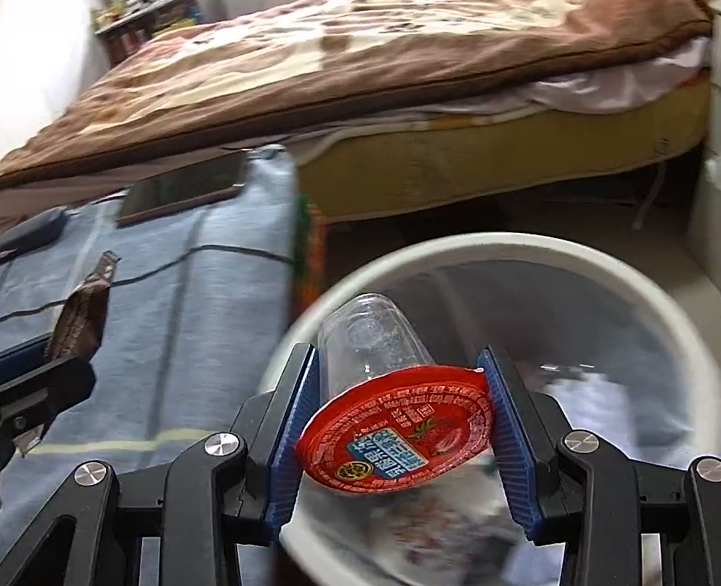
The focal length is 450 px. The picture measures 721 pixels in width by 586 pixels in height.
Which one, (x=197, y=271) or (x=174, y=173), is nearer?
(x=197, y=271)

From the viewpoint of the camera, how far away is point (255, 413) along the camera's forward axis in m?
0.09

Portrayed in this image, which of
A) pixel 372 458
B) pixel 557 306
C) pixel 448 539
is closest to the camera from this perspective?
pixel 372 458

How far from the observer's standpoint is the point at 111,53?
85.21 inches

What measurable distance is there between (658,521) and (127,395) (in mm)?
293

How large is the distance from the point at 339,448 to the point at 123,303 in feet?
1.01

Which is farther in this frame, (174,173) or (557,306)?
(174,173)

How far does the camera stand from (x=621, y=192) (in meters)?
0.86

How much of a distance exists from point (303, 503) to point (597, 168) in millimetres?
779

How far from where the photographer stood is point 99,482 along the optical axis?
0.223 ft

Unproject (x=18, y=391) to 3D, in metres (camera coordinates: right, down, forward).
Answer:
(-0.118, 0.037, 0.121)

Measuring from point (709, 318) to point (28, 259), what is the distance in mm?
1131

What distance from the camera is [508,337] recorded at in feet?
1.04

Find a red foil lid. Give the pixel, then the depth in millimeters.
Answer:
[397,442], 94 millimeters

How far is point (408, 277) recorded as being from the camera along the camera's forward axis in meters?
0.30

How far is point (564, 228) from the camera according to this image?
982 mm

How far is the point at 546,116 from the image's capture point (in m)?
0.68

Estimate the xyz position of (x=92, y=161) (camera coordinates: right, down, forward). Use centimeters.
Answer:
(-51.0, -23.2, 72.2)

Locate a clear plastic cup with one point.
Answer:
(369, 338)
